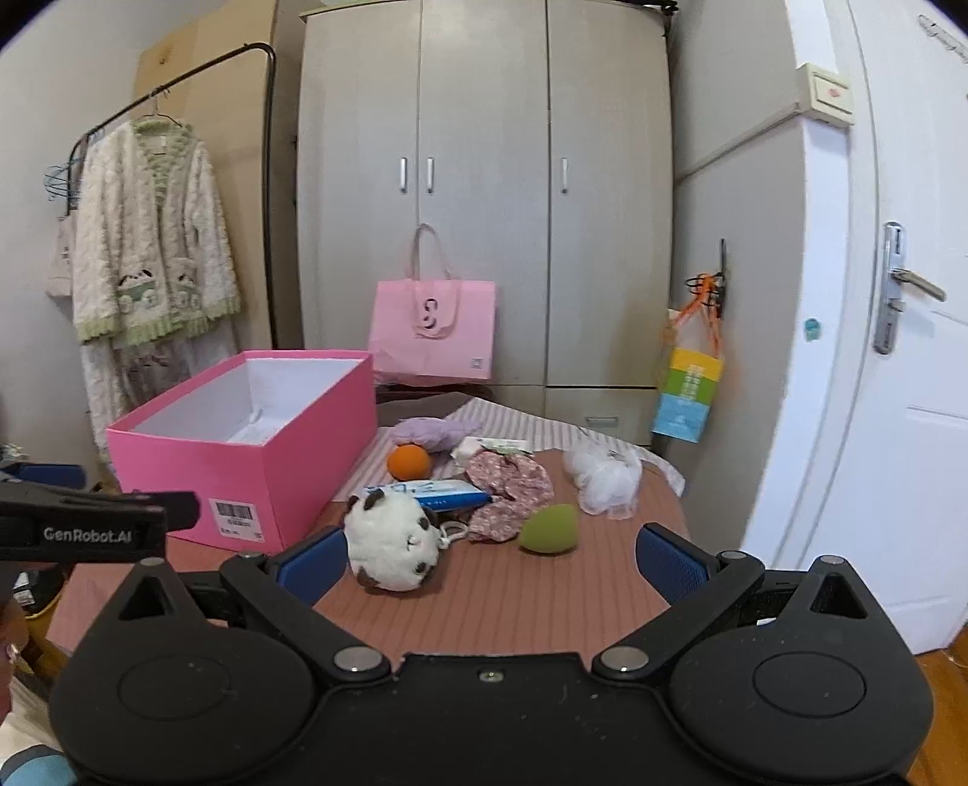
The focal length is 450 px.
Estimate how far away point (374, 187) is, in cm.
107.2
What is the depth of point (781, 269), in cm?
59.3
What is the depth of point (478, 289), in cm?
110.2
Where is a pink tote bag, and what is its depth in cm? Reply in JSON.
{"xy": [433, 336], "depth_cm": 110.4}
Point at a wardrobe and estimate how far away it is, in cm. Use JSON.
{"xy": [484, 200], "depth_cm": 108.9}
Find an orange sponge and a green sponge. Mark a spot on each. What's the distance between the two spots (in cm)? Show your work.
Orange sponge: at (410, 463), depth ≈ 47.4 cm
Green sponge: at (549, 529), depth ≈ 37.0 cm
Offset across the image ≈ 14.2 cm
Depth offset = 47.4 − 37.0 = 10.4 cm
Straight-line distance = √(offset across the image² + depth offset²) = √(14.2² + 10.4²) = 17.6 cm
